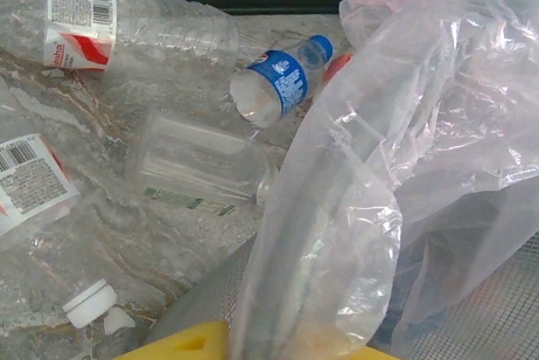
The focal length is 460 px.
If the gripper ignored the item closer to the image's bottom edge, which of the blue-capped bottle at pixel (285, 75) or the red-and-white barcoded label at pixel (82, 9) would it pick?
the red-and-white barcoded label
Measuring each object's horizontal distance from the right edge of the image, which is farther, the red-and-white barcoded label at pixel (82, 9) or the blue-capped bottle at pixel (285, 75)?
the red-and-white barcoded label
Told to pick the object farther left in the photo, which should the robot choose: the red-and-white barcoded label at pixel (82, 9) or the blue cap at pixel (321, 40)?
the red-and-white barcoded label
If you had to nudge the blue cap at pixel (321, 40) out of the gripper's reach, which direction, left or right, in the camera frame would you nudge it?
right
